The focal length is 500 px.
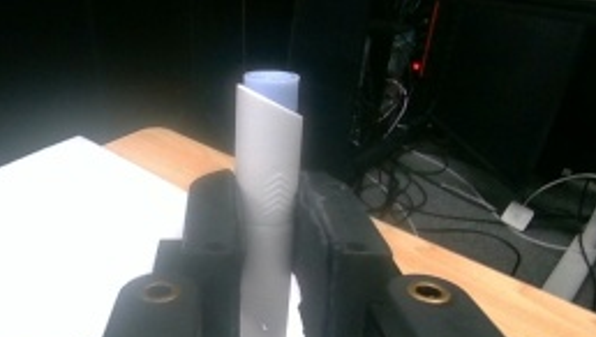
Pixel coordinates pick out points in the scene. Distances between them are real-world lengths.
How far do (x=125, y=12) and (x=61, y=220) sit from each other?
2.746 feet

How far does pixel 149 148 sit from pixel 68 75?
62.0 centimetres

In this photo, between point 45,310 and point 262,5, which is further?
point 262,5

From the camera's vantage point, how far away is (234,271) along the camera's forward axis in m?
0.08

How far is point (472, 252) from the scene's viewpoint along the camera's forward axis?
152.9 centimetres

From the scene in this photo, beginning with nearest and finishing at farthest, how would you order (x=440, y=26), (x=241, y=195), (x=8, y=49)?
(x=241, y=195) → (x=8, y=49) → (x=440, y=26)

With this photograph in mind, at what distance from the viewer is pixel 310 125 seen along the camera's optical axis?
1.55 metres

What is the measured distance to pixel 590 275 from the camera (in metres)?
1.47

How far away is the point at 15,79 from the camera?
904 millimetres

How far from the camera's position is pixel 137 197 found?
396 millimetres

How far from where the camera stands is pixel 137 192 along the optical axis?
1.320 feet

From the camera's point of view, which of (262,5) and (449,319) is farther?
(262,5)

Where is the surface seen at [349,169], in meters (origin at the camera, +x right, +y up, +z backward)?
(0.166, -0.006, -1.723)

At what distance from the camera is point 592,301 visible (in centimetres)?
139.8

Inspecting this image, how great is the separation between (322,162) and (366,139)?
0.25m

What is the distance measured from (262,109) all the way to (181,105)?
122.7 centimetres

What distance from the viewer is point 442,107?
192.0 cm

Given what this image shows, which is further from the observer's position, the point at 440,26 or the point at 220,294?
the point at 440,26

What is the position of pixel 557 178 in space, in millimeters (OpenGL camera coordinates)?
(762, -35, -1616)

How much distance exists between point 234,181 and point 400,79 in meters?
1.79

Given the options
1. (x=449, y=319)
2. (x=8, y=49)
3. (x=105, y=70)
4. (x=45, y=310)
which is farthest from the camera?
(x=105, y=70)

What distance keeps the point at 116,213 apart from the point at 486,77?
1.53 metres

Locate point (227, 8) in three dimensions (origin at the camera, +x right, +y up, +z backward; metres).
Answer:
(-0.173, 0.386, -1.222)
